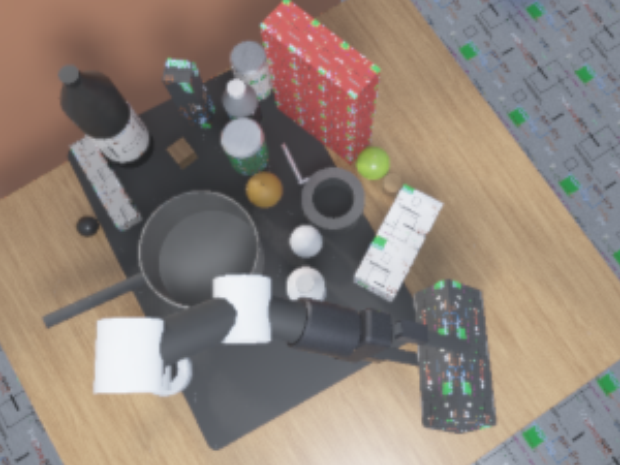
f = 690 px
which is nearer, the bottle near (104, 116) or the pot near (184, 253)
the bottle
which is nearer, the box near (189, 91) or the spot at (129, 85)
the box near (189, 91)
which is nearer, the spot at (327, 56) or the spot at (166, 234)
the spot at (327, 56)
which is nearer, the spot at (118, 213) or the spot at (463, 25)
the spot at (118, 213)
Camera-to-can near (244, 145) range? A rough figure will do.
around 120 cm
